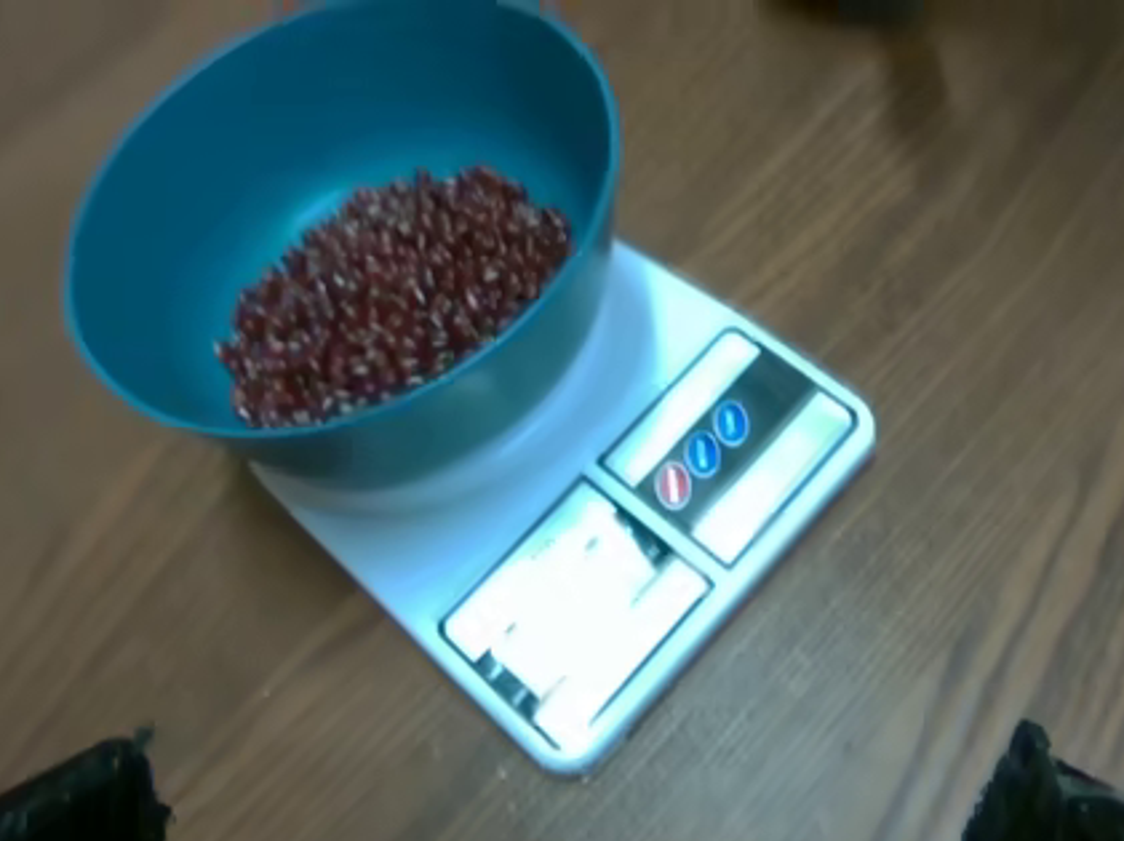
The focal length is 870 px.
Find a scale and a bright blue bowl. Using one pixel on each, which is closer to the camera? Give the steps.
Scale: pixel (562, 562), depth ~ 27.1 cm
Bright blue bowl: pixel (377, 89), depth ~ 30.4 cm
Depths: 27.1 < 30.4
Answer: scale
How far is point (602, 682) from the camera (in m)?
0.254
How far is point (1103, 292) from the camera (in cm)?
30.0
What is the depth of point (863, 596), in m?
0.268
